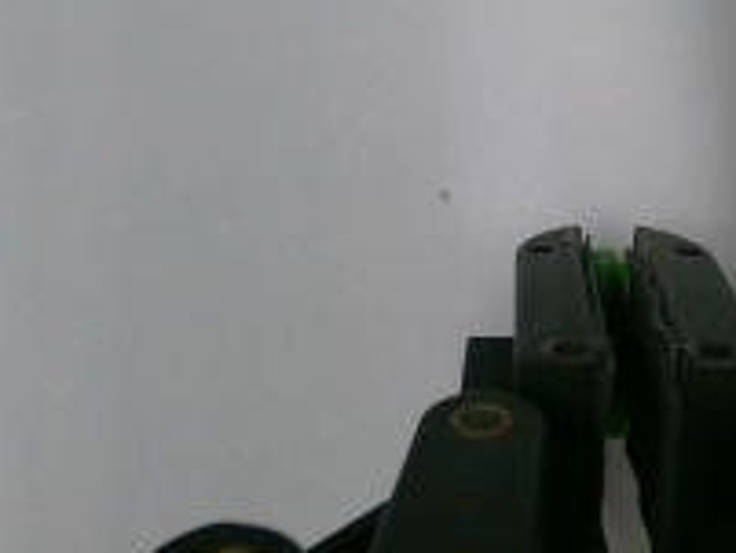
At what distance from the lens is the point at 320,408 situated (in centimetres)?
11.8

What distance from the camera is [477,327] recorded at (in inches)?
4.45

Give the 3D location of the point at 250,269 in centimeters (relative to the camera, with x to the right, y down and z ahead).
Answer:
(-1.7, -0.1, 12.3)

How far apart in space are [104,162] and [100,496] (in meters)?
0.050

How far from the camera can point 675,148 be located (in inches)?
4.24

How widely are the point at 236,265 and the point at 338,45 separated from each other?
1.44 inches

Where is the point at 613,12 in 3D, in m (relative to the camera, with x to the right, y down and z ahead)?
(0.036, -0.039, 0.112)

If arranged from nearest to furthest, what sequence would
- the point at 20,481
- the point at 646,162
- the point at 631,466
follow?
the point at 631,466 < the point at 646,162 < the point at 20,481

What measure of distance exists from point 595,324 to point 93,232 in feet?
0.274

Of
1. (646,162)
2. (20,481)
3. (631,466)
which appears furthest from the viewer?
(20,481)

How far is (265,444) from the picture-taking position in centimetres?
12.0

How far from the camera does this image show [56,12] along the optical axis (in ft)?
0.447

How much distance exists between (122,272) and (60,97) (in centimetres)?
3.0

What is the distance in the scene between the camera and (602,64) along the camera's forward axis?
0.112 m

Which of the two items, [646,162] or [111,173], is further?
[111,173]

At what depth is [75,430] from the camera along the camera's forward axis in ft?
0.421

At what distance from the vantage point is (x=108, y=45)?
0.437ft

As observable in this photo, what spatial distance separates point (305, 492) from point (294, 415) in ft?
0.036

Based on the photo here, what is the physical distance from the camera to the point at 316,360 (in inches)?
4.70

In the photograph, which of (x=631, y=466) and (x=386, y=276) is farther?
(x=386, y=276)

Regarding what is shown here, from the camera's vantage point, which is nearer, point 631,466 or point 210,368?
point 631,466

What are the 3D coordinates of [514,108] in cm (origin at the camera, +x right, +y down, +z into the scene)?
(2.2, -2.5, 11.5)

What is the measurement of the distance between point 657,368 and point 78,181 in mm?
94
